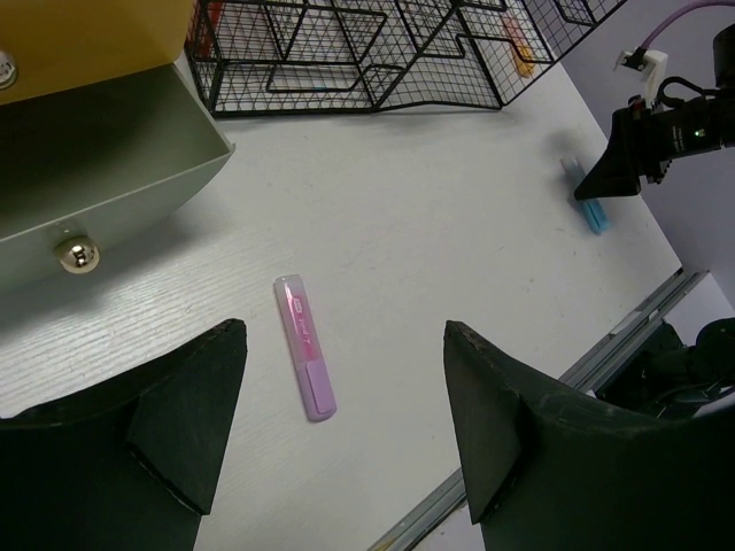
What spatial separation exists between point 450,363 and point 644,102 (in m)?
0.530

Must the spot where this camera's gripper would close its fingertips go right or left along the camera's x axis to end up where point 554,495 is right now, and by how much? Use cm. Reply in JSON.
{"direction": "right", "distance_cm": 3.3}

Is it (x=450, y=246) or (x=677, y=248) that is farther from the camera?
(x=677, y=248)

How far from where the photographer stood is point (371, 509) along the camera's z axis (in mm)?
357

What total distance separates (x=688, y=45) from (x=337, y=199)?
1.935 ft

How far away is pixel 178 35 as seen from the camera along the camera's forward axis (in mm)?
273

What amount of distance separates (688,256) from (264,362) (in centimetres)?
72.7

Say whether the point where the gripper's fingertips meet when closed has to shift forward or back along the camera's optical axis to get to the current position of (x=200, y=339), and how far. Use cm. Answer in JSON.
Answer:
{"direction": "back", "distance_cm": 2.7}

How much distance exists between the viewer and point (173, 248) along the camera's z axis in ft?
1.147

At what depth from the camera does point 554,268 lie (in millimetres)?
552

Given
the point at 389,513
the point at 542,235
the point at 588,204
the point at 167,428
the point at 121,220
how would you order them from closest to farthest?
the point at 167,428 < the point at 121,220 < the point at 389,513 < the point at 542,235 < the point at 588,204

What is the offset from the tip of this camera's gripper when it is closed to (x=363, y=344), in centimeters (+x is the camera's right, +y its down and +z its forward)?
(0.9, 4.1, 25.0)

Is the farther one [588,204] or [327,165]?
[588,204]

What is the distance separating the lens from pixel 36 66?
0.738 ft

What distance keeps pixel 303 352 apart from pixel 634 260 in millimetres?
528

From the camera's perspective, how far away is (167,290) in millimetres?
337

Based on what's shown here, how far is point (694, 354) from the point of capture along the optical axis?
48.8cm

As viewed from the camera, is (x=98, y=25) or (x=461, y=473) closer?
(x=98, y=25)

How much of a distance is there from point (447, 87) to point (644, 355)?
0.418 metres

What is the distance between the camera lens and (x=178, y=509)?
9.7 cm

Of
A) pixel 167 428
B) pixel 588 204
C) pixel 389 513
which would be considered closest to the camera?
pixel 167 428

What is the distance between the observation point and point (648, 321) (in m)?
0.601

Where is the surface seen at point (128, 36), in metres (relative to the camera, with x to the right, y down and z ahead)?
(-0.128, -0.135, 0.247)

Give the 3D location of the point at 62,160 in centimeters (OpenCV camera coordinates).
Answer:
(-21.2, -8.6, 31.8)

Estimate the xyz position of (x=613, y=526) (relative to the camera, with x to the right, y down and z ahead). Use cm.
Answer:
(3.1, 3.0, 5.5)

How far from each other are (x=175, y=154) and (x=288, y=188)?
0.119m

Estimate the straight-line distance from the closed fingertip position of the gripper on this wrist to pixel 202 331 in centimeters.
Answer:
22.3
